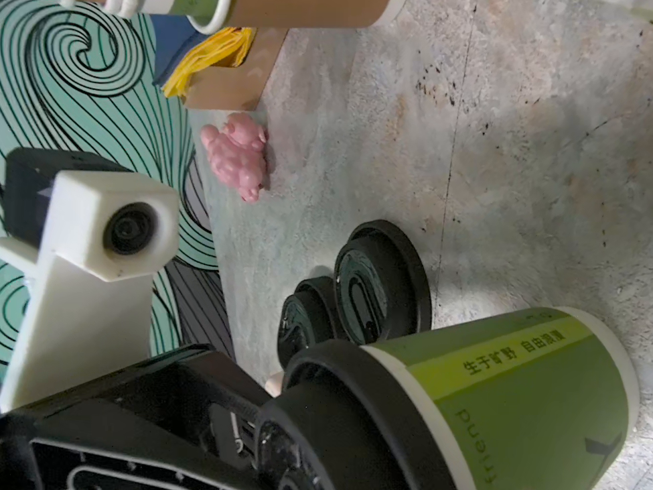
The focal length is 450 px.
How much distance lies between point x=218, y=13 and point x=126, y=212, point to point?
A. 4 centimetres
B. 8 centimetres
B
Would point x=126, y=212 be more than 40 centimetres from the camera in this shot?
A. Yes
B. No
B
Is point x=607, y=251 nearer the camera than point x=120, y=153, or is it the reverse?
A. point x=120, y=153
B. point x=607, y=251
B
How far is it from point x=580, y=299 over to point x=627, y=188?
A. 5 centimetres
B. 2 centimetres
C. 3 centimetres
A
Out of point x=580, y=299 and point x=218, y=13, which one is the farther away?
A. point x=580, y=299
B. point x=218, y=13
B
From the camera, how far is point x=627, y=188?
A. 14 centimetres
B. 7 centimetres
A
